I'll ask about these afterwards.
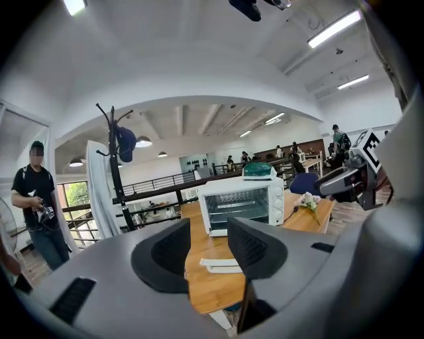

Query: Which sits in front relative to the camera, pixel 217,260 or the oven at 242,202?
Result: pixel 217,260
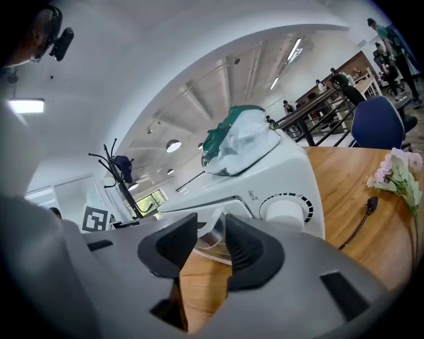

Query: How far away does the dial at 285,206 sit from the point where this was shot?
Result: approximately 8.1 centimeters
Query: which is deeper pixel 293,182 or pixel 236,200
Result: pixel 236,200
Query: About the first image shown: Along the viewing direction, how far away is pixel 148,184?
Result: approximately 552.6 centimeters
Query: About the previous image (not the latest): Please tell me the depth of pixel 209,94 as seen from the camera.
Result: approximately 121.3 centimeters
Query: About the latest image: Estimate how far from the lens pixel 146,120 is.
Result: approximately 121.0 centimeters
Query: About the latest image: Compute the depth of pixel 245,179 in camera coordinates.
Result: approximately 10.1 centimeters
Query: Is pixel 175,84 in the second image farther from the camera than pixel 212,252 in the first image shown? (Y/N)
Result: Y
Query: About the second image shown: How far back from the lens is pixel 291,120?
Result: approximately 77.2 centimeters
